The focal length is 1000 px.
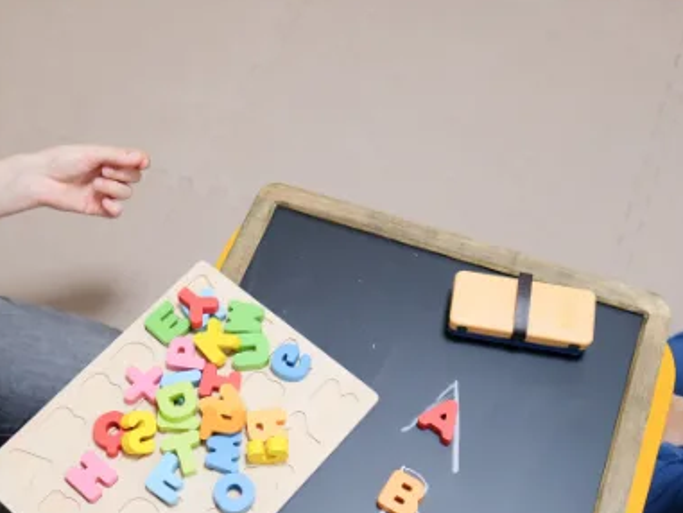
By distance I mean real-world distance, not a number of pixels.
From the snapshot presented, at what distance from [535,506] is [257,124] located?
1.04 metres

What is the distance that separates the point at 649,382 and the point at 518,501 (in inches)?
7.0

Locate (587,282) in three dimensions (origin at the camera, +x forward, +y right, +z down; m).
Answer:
(1.03, 0.24, 0.03)

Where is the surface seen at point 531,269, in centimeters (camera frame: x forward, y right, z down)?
(104, 19, 1)

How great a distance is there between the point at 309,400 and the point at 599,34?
4.04 feet

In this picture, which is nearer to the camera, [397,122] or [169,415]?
[169,415]

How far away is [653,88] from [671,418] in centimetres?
80

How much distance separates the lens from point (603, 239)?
1.67 meters

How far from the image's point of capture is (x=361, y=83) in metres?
1.84

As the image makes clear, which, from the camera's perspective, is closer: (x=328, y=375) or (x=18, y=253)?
(x=328, y=375)

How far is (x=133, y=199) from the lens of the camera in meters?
1.68

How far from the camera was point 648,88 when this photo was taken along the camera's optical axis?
186 cm

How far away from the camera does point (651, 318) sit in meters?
1.01

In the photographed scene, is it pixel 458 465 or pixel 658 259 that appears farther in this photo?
pixel 658 259

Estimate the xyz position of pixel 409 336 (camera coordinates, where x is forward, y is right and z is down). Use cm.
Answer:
(99, 7, 8)

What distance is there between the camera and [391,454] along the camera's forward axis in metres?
0.92

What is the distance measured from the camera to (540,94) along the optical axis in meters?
1.84

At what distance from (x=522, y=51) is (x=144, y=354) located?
1.16 m

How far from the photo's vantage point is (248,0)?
1933 mm

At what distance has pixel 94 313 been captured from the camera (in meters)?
1.56

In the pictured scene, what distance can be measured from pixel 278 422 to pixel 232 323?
0.11m
